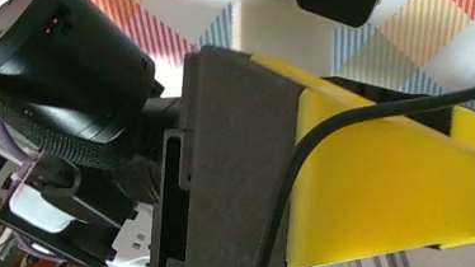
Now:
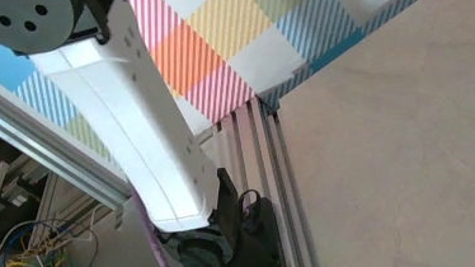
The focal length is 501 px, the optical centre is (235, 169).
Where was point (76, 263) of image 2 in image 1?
out of view
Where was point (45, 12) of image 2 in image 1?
moved
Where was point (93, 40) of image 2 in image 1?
hidden
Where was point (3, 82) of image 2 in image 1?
hidden
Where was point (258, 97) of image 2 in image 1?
hidden
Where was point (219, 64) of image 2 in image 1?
hidden
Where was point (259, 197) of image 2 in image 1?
out of view
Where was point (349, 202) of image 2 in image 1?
out of view
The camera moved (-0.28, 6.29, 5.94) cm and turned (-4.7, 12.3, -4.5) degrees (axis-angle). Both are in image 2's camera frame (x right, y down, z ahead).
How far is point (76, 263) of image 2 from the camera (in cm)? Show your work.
Match in image 1: out of view, so can't triangulate
Depth by eye ≈ 83.4 cm
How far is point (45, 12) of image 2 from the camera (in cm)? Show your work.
Match in image 1: it moved, so can't triangulate
Depth by eye ≈ 26.3 cm
